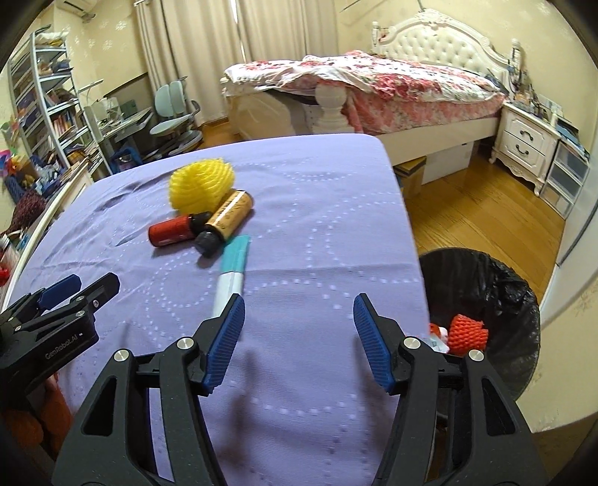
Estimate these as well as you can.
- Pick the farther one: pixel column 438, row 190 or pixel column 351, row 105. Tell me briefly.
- Probably pixel column 438, row 190.
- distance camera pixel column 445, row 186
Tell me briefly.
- 1158 mm, roughly.
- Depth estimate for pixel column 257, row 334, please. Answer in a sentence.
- I'd say 137 mm.
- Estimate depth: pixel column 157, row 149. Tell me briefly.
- About 2109 mm from the camera.
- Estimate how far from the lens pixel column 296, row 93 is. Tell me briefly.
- Roughly 675 mm from the viewpoint.
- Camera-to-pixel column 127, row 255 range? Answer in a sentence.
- I'd estimate 210 mm.
